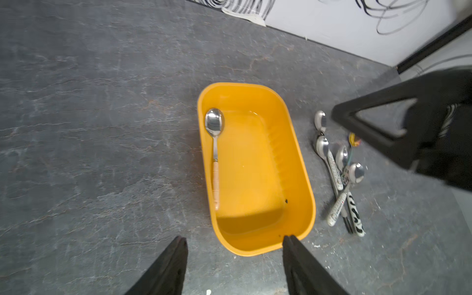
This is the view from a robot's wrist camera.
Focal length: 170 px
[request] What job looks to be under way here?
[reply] It looks like utensils are being sorted into or out of a bin.
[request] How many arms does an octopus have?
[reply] An octopus has eight arms.
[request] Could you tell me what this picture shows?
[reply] A yellow-orange bin with a spoon inside sits on a dark surface, with more spoons and other utensils lying to its right and dark gripper parts at the edges of the view.
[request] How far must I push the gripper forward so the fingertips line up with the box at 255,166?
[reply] ~20.5 centimetres
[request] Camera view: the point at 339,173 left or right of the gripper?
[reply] Right
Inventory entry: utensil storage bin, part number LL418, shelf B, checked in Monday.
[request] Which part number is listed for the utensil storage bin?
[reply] Part number LL418
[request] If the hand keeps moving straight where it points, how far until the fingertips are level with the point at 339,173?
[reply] ~25.7 centimetres
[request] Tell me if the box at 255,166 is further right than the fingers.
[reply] Yes
